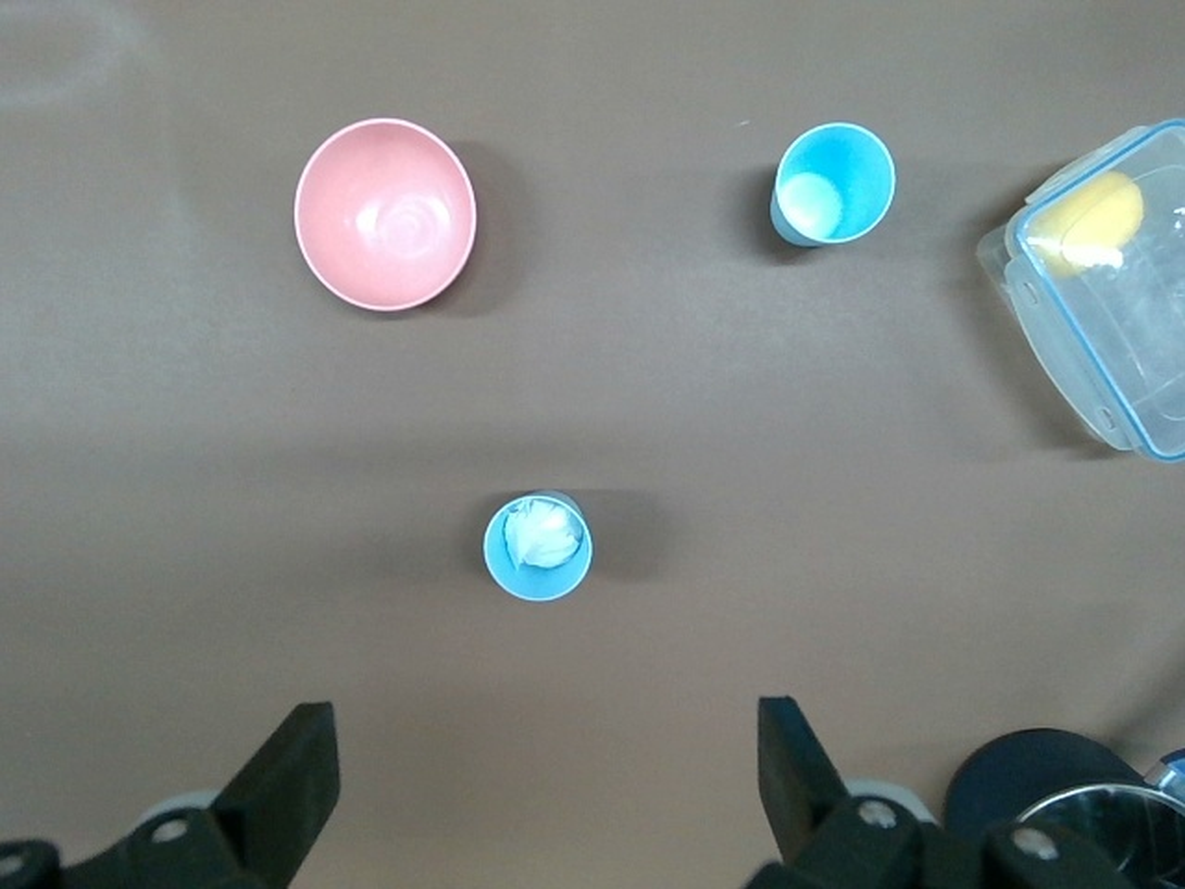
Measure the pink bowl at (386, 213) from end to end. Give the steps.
True size ≈ 13.6 cm
Edge pixels: (386, 119), (386, 310)
Size in the image = 310 - 119 = 191 px
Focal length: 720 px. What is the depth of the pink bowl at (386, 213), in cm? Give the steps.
Distance from the camera = focal length · true size / size in the image = 720 · 13.6 / 191 = 51.3 cm
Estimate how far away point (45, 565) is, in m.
0.618
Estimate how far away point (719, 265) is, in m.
0.554
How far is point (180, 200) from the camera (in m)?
0.574
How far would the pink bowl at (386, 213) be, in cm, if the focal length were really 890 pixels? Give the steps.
Distance from the camera = focal length · true size / size in the image = 890 · 13.6 / 191 = 63.4 cm
